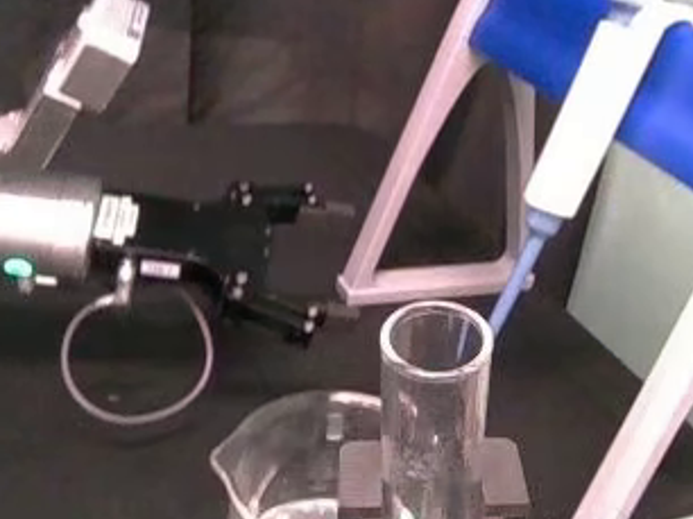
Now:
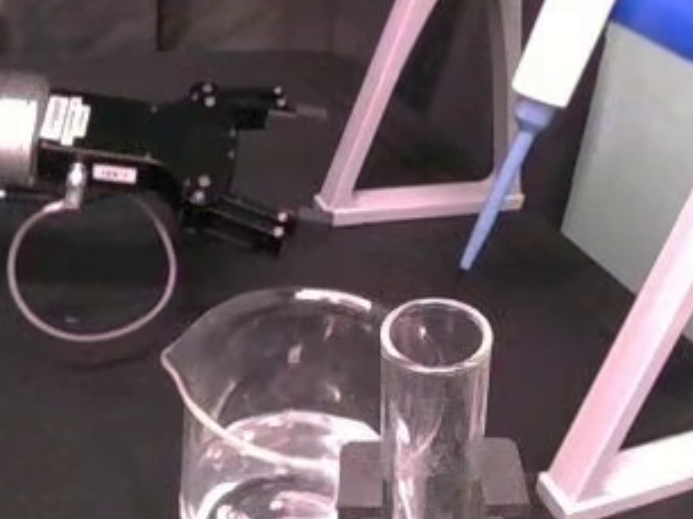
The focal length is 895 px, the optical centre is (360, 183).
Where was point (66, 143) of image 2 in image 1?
[118, 243]
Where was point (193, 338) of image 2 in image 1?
[239, 438]
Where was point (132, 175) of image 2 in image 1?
[176, 270]
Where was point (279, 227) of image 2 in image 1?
[310, 322]
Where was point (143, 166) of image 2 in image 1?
[187, 263]
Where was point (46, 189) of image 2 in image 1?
[97, 279]
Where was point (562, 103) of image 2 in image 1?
[570, 214]
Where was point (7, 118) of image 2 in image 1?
[66, 219]
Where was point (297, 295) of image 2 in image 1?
[332, 398]
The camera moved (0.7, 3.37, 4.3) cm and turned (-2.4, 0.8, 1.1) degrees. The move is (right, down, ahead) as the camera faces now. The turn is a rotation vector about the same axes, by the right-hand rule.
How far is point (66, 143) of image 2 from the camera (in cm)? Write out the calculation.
Match in image 1: (118, 243)
Lens distortion: small
With the camera's turn undone = (118, 243) rotated by (2.4, -0.8, -1.1) degrees = (106, 210)
Parallax in y = 210 − 143 = 67 px
Pixels from centre = 210 − 183 = 27 px
Depth = (focal length × move down − pixels from centre × move ahead) ÷ parallax = (895 × 3.37 − 27 × 4.3) ÷ 67 = (3016.15 − 116.1) ÷ 67 = 2900.05 ÷ 67 = 43.3 cm
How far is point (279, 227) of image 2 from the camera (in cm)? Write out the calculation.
Match in image 1: (310, 322)
Lens distortion: small
With the camera's turn undone = (310, 322) rotated by (2.4, -0.8, -1.1) degrees = (300, 285)
Parallax in y = 285 − 227 = 58 px
Pixels from centre = 285 − 183 = 102 px
Depth = (focal length × move down − pixels from centre × move ahead) ÷ parallax = (895 × 3.37 − 102 × 4.3) ÷ 58 = (3016.15 − 438.6) ÷ 58 = 2577.55 ÷ 58 = 44.4 cm
